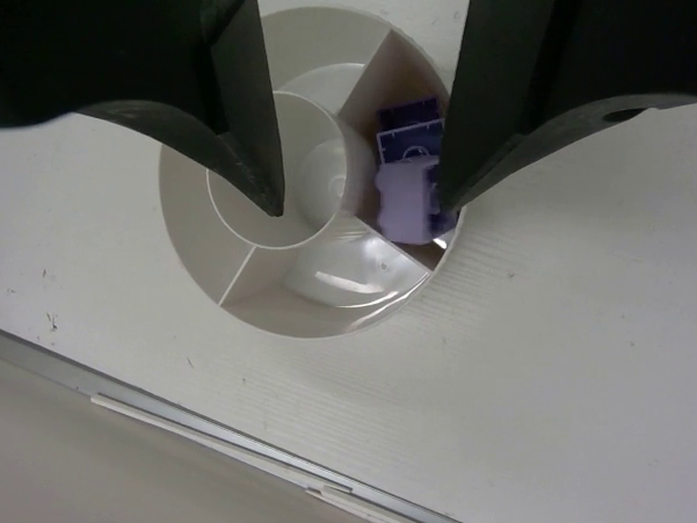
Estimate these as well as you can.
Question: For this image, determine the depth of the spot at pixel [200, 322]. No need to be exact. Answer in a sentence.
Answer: The depth is 334mm.

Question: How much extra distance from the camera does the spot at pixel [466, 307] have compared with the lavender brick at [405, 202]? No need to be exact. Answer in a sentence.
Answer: My estimate is 94mm.

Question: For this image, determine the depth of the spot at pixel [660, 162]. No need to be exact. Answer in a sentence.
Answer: I'd say 246mm.

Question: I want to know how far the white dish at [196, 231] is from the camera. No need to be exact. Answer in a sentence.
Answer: The depth is 231mm.

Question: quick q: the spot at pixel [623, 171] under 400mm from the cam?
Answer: Yes.

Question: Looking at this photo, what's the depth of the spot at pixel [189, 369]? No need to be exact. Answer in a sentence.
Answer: Its depth is about 340mm.

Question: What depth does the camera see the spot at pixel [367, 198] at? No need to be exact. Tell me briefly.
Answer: About 194mm.

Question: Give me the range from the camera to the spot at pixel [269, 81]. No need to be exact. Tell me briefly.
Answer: Roughly 124mm from the viewpoint.

